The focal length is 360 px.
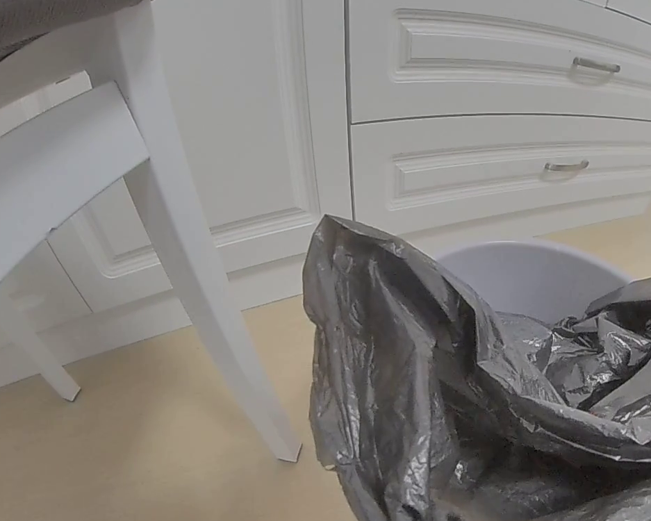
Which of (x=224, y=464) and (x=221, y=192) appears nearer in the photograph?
(x=224, y=464)

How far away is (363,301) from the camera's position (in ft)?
0.311

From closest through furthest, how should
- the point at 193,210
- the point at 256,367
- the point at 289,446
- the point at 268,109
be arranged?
the point at 193,210 → the point at 256,367 → the point at 289,446 → the point at 268,109

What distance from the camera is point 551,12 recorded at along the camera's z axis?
1.272ft

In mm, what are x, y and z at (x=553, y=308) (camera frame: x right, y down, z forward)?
(192, 36, 264)

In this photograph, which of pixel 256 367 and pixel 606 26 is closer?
pixel 256 367

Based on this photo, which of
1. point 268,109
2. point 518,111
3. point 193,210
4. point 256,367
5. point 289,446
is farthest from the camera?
point 518,111

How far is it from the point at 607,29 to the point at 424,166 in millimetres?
375

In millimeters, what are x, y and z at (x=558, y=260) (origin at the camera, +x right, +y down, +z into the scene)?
(186, -5, 253)

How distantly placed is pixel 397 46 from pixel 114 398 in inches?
23.42

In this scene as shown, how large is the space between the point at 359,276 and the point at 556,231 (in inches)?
29.40

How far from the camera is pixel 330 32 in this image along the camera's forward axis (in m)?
0.377

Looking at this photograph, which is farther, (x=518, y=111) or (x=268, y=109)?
(x=518, y=111)

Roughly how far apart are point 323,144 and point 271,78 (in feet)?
0.334

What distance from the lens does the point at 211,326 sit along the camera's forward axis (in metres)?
0.240

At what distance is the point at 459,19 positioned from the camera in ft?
1.265

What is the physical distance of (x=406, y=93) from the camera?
0.434 metres

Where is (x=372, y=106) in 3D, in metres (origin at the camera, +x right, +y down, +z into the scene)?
(0.051, -0.192, 0.437)

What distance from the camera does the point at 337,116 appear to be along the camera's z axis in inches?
17.18

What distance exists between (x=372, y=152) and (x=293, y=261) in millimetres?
197

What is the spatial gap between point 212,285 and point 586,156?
0.669 metres

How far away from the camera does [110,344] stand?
0.552 metres

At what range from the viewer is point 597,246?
2.050 feet
